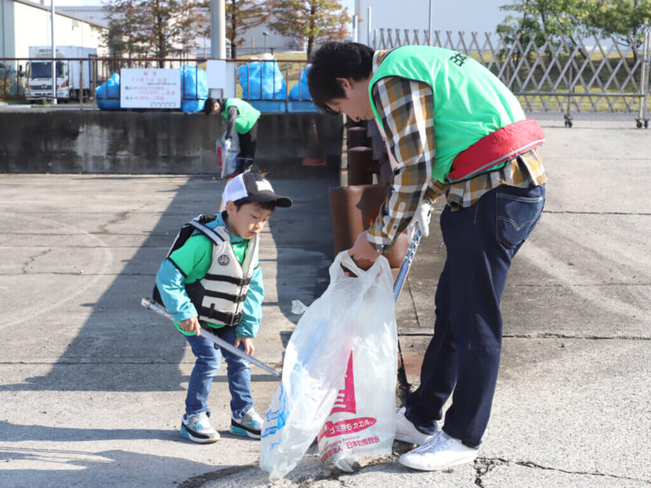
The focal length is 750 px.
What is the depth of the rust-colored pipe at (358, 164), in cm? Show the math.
Edge pixels: (360, 146), (360, 185)
True span ≈ 27.4 cm
Span in the image = 185 - 146 = 39 px
Depth = focal length · true span / span in the image = 750 · 27.4 / 39 = 526.9 cm
